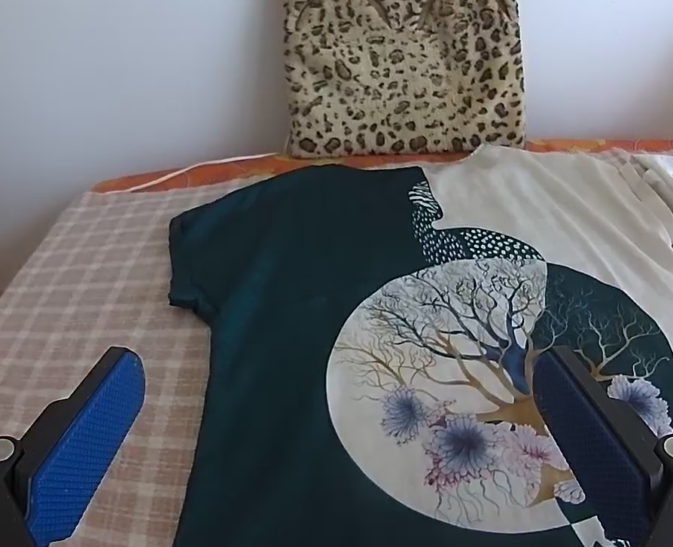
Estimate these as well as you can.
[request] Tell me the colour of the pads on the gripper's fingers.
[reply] The gripper's finger pads are blue.
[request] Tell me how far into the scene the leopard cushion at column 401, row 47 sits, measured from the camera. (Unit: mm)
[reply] 591
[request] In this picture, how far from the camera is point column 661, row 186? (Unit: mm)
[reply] 445
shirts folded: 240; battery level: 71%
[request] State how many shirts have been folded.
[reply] 240 shirts
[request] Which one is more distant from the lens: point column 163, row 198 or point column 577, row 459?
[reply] point column 163, row 198
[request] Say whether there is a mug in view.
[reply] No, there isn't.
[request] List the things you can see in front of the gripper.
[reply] There is a dark green and cream T-shirt with a tree and flower print, a checked cloth, an orange patterned cloth, and a leopard-print item against a pale wall.
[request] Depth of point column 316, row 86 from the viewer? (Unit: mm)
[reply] 615
